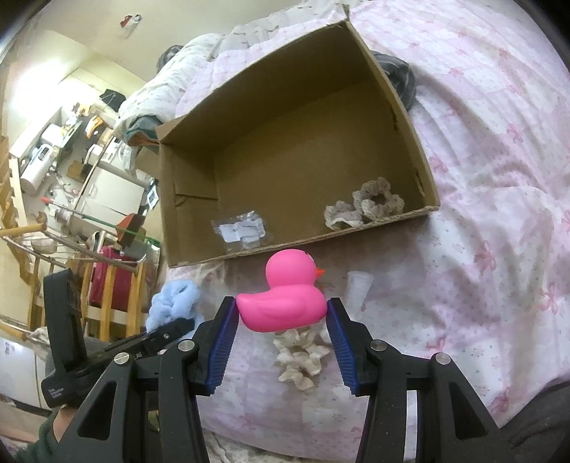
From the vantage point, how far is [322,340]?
18.7 cm

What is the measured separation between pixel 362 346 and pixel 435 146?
234 mm

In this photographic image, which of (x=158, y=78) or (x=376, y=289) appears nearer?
(x=376, y=289)

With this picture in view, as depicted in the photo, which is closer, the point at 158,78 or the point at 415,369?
the point at 415,369

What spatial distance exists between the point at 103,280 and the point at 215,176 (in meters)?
1.843

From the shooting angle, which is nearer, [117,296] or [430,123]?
[430,123]

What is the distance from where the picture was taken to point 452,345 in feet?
0.413

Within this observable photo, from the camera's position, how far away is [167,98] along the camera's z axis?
0.562 metres

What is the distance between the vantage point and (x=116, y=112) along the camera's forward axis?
212.7 cm

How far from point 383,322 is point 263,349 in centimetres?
13.3

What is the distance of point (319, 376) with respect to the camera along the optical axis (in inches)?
6.83

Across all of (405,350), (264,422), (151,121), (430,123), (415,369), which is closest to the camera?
(415,369)

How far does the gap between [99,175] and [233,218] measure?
9.058 ft

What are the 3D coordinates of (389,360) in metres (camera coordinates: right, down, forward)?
(0.039, 0.047, 0.067)

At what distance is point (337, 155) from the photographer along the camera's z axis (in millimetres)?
240

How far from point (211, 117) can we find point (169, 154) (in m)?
0.083

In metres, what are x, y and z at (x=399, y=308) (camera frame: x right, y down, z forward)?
(0.096, 0.063, 0.163)

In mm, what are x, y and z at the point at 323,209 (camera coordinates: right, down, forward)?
(42, -24, 244)

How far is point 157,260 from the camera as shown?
1.479 m

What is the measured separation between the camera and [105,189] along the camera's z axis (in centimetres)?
196.6

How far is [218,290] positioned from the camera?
290mm

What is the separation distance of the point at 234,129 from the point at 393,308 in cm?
29.2

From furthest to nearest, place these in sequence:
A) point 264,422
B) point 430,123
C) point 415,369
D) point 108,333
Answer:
point 108,333 → point 430,123 → point 264,422 → point 415,369
